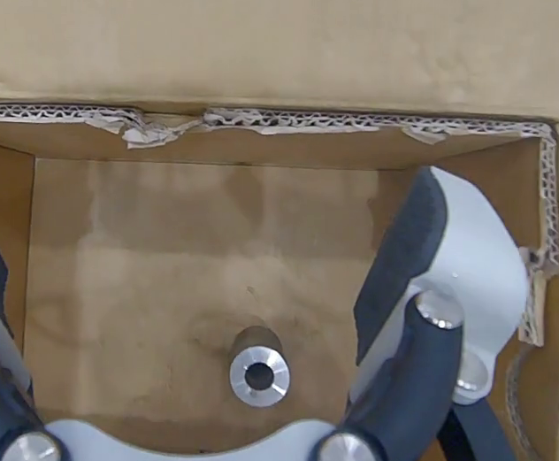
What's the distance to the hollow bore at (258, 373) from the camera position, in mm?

The camera is 313 millimetres from the hollow bore at (258, 373).

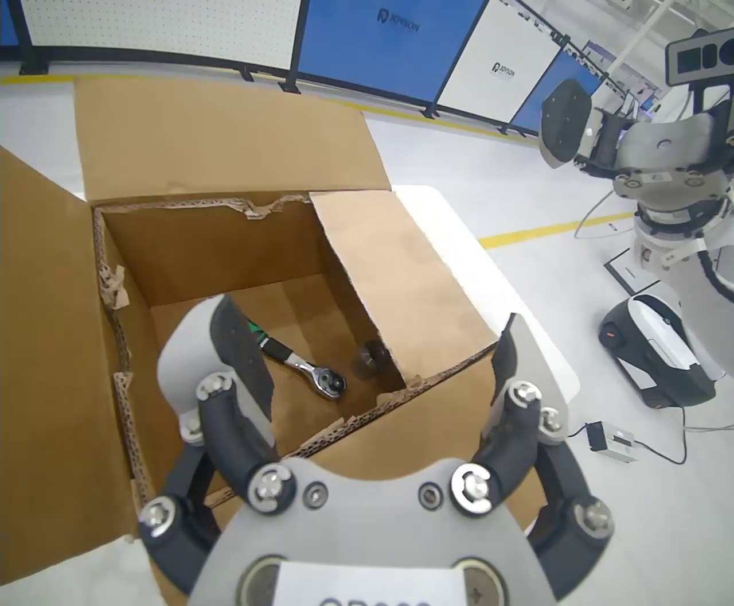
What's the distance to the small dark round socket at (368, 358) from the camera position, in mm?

The camera is 335 millimetres from the small dark round socket at (368, 358).

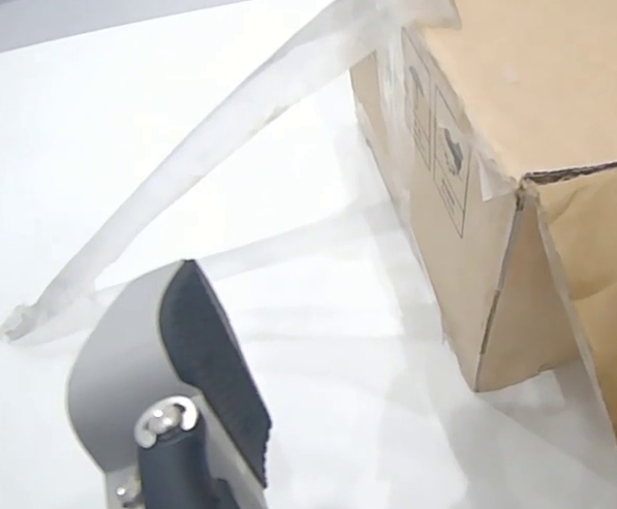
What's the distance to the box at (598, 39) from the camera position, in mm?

The camera is 159 millimetres from the box at (598, 39).

